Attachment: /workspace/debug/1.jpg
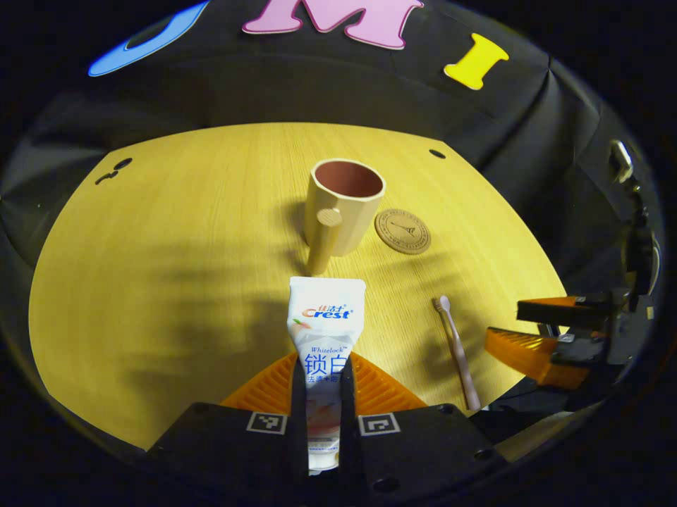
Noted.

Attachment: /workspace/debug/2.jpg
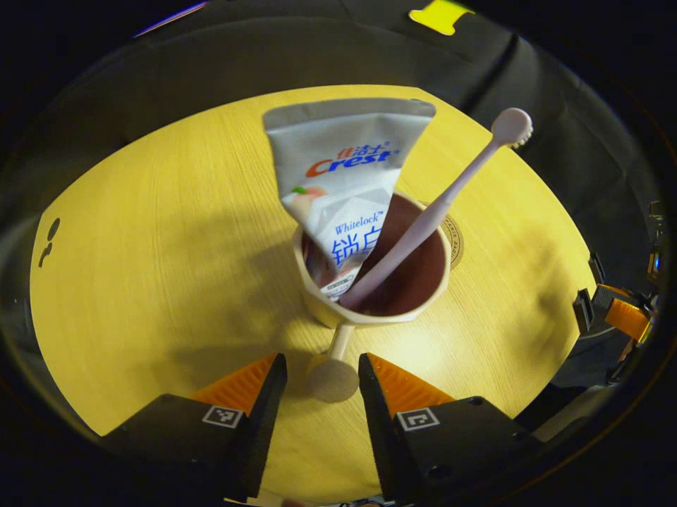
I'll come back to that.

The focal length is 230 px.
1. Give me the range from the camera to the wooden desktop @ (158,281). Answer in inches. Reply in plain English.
Depth: 7.1 inches.
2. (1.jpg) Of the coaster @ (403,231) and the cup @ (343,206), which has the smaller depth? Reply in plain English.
The cup is closer to the camera.
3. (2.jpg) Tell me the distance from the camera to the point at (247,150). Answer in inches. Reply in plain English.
10.3 inches from the camera.
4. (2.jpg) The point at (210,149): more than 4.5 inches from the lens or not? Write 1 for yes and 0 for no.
1
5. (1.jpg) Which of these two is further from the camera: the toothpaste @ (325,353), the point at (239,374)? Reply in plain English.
The point at (239,374) is the farther one.
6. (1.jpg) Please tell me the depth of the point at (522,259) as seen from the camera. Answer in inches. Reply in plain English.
It's roughly 14.4 inches from the lens.
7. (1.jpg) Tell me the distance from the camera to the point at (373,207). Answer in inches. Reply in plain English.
I'd say 8.7 inches.
